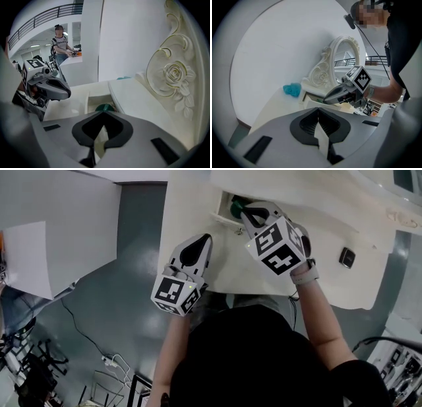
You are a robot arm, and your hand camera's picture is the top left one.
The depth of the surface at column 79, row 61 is 67.1 centimeters.
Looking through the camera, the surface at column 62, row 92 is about 10.4 centimeters away.
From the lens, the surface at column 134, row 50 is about 19.2 centimeters away.
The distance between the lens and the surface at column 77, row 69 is 70.3 centimeters.
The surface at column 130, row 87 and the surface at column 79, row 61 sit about 80.2 centimeters from each other.
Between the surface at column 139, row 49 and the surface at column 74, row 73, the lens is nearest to the surface at column 139, row 49.
